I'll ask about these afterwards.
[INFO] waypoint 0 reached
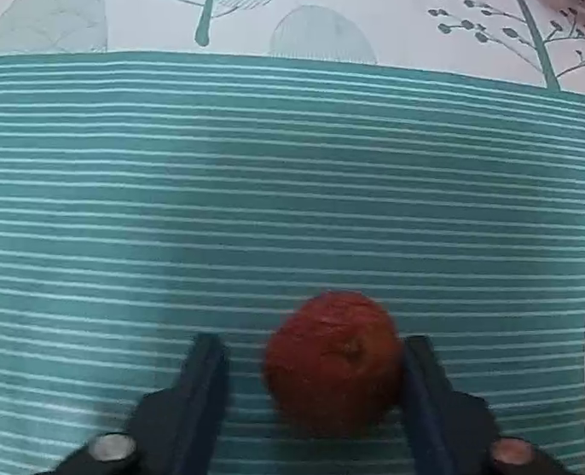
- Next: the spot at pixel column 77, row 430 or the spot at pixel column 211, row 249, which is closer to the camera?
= spot at pixel column 77, row 430
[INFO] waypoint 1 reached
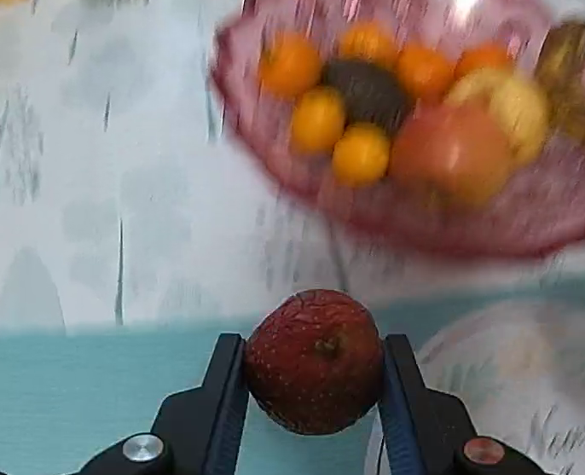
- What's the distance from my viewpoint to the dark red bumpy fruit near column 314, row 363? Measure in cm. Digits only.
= 10.4
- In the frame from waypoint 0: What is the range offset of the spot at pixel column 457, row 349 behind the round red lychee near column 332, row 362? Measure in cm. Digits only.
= 2.9
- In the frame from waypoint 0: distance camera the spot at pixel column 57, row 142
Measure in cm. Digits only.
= 14.8
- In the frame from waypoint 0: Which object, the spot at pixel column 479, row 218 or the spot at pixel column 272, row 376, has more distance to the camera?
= spot at pixel column 479, row 218
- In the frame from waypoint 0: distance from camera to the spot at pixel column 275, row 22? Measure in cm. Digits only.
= 17.1
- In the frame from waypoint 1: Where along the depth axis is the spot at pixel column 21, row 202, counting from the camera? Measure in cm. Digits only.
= 31.6
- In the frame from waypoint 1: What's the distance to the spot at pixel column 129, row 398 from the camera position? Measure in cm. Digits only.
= 25.7
